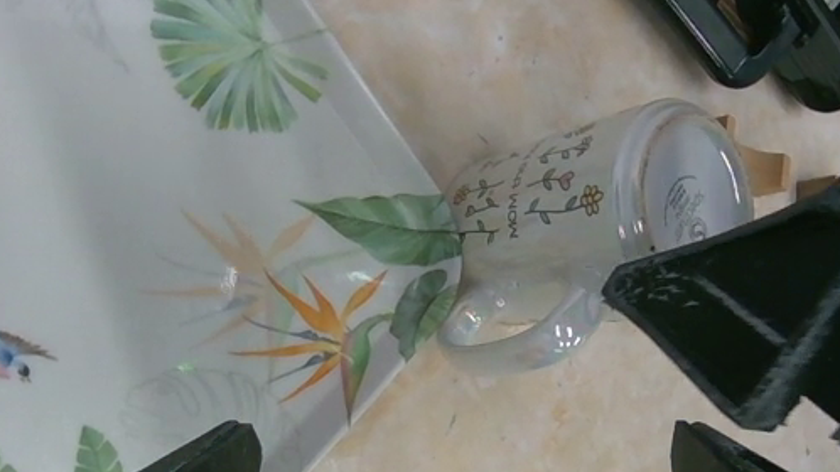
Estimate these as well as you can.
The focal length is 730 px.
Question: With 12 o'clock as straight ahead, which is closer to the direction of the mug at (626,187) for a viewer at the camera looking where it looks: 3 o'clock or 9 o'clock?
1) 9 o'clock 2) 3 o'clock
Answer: 2) 3 o'clock

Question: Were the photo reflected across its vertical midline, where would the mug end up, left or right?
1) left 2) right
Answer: 1) left

